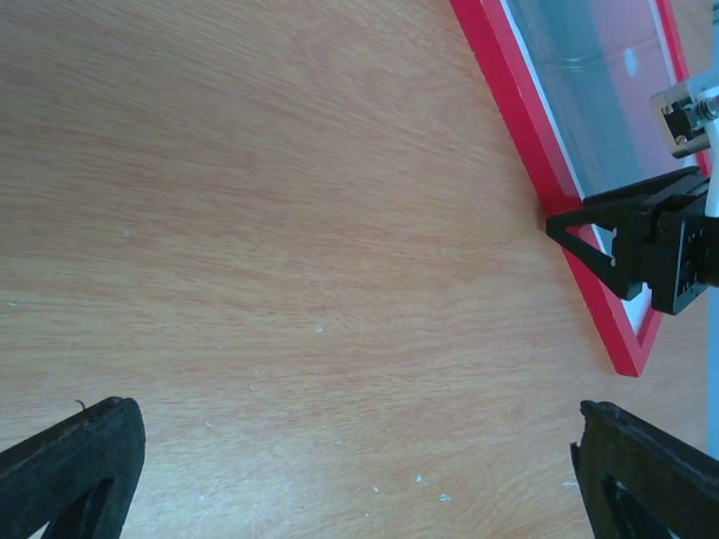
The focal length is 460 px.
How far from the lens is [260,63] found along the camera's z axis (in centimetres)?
21.2

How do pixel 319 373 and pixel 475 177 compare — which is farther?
pixel 475 177

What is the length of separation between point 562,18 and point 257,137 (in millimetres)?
304

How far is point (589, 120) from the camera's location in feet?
1.32

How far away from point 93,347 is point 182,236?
0.05 meters

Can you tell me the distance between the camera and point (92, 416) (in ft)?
0.27

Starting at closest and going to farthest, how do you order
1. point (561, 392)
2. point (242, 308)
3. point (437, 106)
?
point (242, 308) → point (437, 106) → point (561, 392)

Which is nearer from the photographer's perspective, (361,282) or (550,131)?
(361,282)

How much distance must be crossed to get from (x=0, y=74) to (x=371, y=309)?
18.5cm

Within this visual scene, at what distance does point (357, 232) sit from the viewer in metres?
0.25

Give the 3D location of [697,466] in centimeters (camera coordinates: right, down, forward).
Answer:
(4.9, 2.8, 6.7)

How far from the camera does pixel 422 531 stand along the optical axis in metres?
0.28

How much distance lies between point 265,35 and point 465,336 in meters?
0.21

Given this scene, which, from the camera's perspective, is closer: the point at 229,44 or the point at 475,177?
the point at 229,44

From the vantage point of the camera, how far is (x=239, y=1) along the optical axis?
0.21m

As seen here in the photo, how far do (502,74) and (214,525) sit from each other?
0.31m

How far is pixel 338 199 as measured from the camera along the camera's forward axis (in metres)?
0.24

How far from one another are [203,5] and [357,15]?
0.290ft

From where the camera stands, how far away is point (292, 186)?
223 millimetres

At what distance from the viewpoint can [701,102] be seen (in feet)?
0.79

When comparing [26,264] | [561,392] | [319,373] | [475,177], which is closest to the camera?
[26,264]

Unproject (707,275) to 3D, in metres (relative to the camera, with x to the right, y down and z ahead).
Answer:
(0.204, 0.003, 0.270)

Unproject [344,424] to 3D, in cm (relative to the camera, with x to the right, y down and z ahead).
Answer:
(-0.8, 8.1, 24.2)
